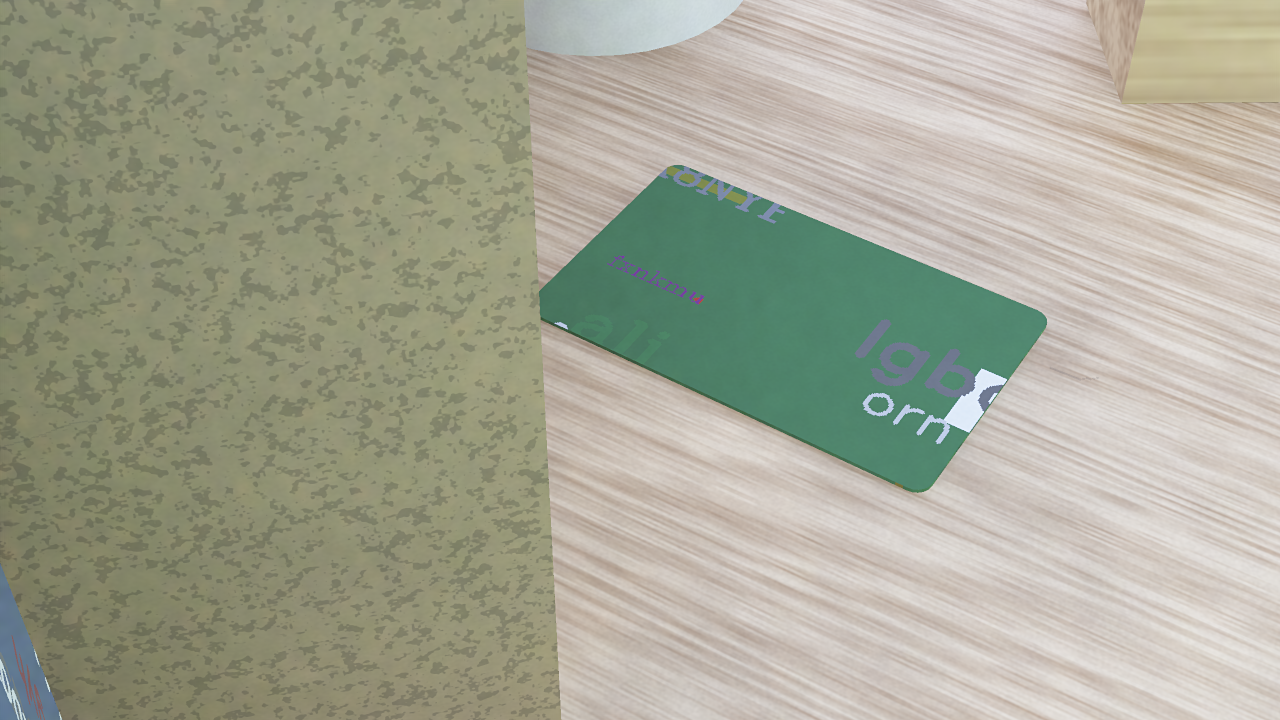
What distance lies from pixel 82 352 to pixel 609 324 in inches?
5.85

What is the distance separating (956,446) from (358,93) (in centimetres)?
16.2

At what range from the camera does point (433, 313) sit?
211 millimetres

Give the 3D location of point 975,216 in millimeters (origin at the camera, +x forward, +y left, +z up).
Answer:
(365, -68, 29)

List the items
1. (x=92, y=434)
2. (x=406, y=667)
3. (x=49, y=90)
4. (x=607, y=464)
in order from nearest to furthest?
(x=49, y=90)
(x=92, y=434)
(x=406, y=667)
(x=607, y=464)

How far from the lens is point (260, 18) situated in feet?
0.587

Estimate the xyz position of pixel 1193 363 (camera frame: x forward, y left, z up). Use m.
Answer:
(0.335, -0.103, -0.001)

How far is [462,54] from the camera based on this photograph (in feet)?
0.614

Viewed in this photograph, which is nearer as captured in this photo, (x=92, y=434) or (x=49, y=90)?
(x=49, y=90)

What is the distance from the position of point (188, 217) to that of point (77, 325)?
0.064 ft

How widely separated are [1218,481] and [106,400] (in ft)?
0.639

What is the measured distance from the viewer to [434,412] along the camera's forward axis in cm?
22.3

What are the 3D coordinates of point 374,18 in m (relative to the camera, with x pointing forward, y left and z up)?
(0.182, 0.027, 0.035)

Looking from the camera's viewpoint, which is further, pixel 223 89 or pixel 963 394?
pixel 963 394

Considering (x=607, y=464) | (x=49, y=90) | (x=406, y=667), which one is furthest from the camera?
(x=607, y=464)

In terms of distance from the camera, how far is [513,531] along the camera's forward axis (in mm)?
242

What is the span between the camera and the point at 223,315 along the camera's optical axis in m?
0.205

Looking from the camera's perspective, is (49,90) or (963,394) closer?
(49,90)

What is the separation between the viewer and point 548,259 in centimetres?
35.5

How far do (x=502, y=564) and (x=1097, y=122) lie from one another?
20.0 centimetres

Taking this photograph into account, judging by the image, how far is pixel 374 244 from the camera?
20.2cm

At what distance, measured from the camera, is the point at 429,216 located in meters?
0.201
